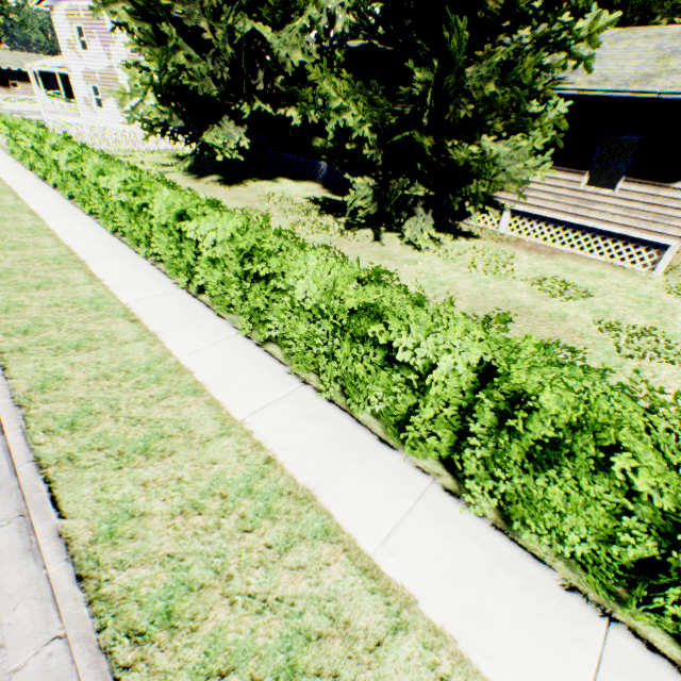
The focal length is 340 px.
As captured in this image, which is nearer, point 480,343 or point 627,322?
point 480,343

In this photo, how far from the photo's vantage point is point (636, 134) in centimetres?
979

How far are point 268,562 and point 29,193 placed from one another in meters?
16.0

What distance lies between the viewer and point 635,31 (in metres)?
12.1

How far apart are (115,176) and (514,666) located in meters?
11.0

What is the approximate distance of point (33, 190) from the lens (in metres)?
12.7

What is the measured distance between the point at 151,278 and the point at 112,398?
3.89 m

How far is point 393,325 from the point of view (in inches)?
142

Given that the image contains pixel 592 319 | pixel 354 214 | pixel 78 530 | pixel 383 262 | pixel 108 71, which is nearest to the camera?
pixel 78 530

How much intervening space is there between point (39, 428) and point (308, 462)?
3.26m

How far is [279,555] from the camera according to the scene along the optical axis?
124 inches

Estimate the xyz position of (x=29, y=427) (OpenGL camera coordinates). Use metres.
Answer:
(-3.74, -1.04, -4.09)

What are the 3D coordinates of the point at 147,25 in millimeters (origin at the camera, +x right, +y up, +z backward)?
(-7449, 12168, -13133)

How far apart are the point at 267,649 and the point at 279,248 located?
4850mm

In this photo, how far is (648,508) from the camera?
2586 millimetres

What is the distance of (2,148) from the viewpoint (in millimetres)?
19594

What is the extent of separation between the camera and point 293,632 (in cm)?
270

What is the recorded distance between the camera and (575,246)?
11859 millimetres

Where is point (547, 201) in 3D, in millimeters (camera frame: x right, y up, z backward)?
(7213, 4840, -11867)

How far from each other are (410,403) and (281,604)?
89.2 inches

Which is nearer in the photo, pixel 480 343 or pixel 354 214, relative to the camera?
pixel 480 343

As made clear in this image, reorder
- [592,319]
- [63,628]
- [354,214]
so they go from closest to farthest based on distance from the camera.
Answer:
[63,628] → [592,319] → [354,214]

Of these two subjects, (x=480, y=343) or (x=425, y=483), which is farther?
(x=425, y=483)
